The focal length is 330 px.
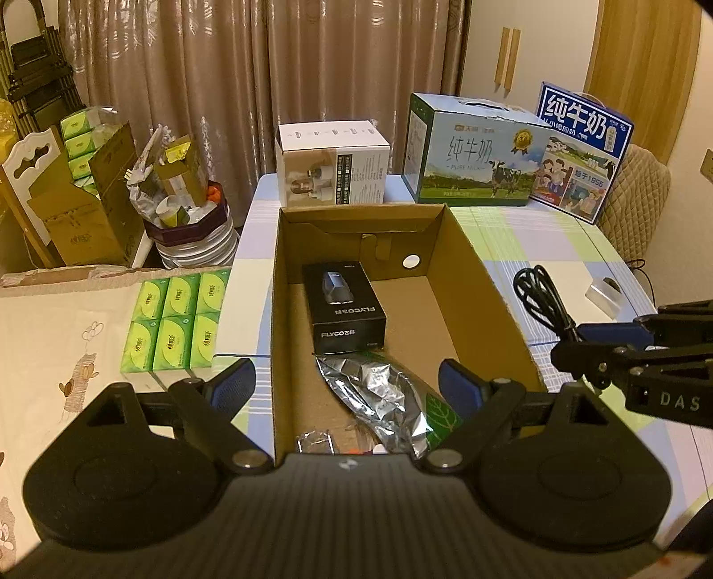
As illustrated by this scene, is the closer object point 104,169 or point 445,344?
point 445,344

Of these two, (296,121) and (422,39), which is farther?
(296,121)

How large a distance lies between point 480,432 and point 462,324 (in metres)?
0.334

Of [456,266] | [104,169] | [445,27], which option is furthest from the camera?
[445,27]

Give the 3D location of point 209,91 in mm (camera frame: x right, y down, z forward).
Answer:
(-622, -860, 1214)

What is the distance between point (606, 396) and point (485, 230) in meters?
0.377

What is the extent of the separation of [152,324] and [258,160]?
1108mm

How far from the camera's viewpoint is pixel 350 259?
449mm

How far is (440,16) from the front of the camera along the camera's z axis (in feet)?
3.294

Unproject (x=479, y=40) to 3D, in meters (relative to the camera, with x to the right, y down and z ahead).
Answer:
(0.522, -0.964, 0.984)

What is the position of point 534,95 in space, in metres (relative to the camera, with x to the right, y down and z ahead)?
(0.550, -0.555, 0.751)

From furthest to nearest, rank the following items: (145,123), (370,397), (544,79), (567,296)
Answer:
1. (145,123)
2. (544,79)
3. (567,296)
4. (370,397)

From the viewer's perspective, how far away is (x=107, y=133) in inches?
34.09

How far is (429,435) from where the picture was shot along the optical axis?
24.5cm

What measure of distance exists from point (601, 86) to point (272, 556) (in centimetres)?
96.5

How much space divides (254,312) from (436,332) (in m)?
0.246

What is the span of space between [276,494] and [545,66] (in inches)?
41.84

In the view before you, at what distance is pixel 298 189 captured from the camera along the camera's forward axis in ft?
1.796

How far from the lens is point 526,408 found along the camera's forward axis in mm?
81

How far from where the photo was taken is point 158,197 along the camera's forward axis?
0.918 m

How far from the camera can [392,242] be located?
1.434 ft

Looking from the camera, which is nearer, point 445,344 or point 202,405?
point 202,405

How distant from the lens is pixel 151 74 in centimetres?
107.3
